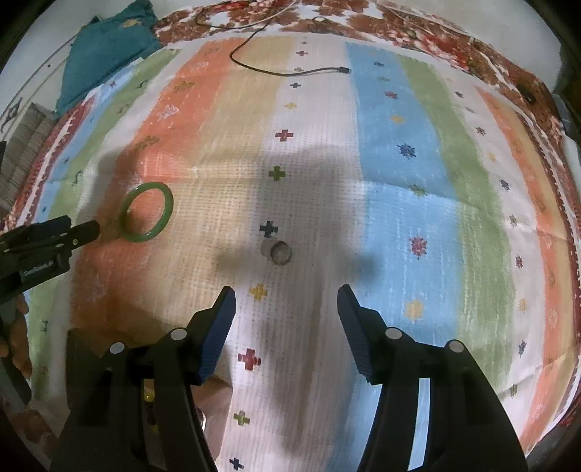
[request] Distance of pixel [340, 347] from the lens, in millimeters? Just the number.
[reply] 160
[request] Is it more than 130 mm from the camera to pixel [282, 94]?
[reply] yes
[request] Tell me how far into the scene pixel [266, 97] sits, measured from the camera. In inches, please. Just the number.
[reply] 10.2
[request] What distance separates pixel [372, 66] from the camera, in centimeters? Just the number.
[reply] 29.1
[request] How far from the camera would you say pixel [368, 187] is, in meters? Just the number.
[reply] 0.202
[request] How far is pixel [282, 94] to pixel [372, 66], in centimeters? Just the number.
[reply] 19.5
